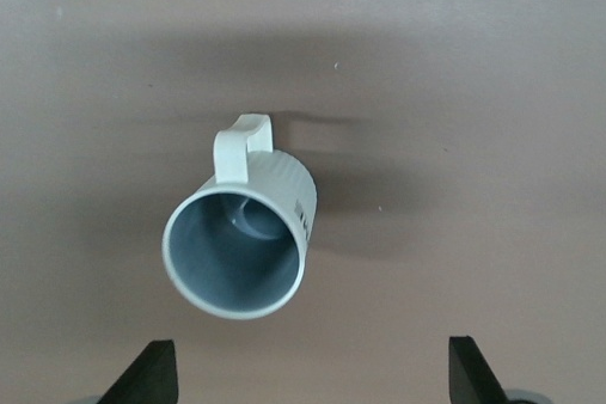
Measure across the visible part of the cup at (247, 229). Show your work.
Actual size ≈ 11.7 cm
Edge pixels: (202, 308), (290, 155)
Size in pixels = √((290 - 202)² + (308 - 155)²) = 177 px
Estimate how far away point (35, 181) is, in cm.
35.9
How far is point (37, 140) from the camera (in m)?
0.347
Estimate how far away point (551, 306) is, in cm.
36.7
